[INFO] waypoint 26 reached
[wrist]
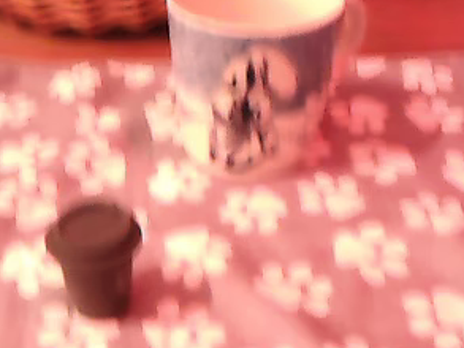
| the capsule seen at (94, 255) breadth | 3.2 centimeters |
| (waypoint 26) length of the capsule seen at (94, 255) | 4.7 centimeters |
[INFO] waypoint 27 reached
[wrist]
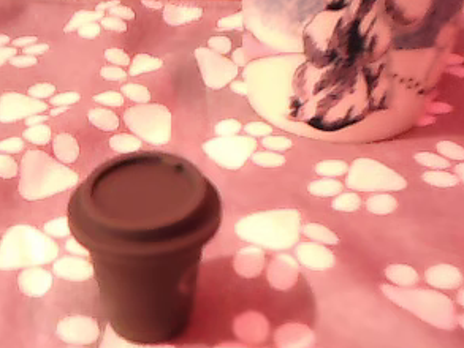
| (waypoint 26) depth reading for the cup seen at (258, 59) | 31.2 centimeters |
